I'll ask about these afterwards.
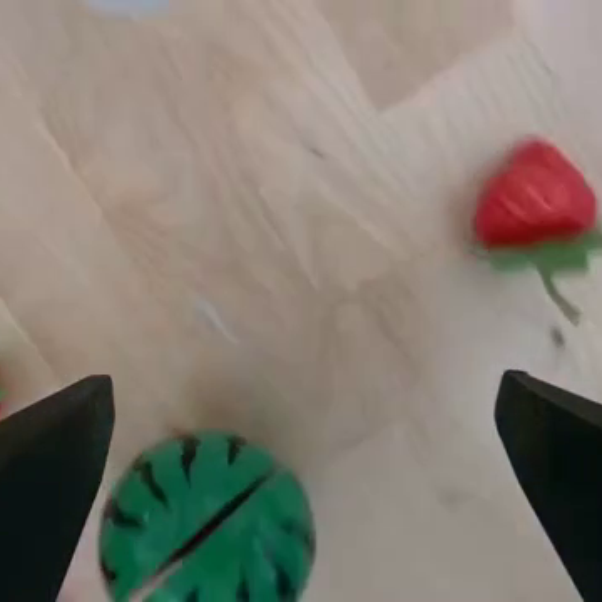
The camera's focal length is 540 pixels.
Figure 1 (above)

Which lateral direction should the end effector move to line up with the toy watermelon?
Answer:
Left.
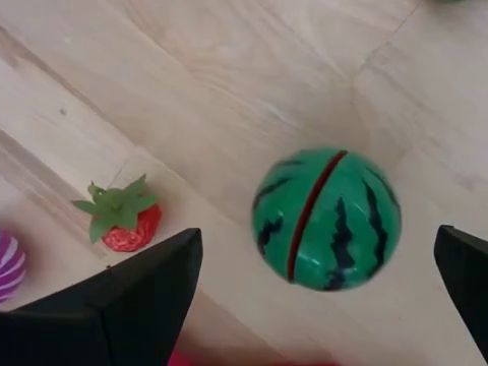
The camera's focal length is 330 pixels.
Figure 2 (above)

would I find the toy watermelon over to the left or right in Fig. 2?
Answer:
Right.
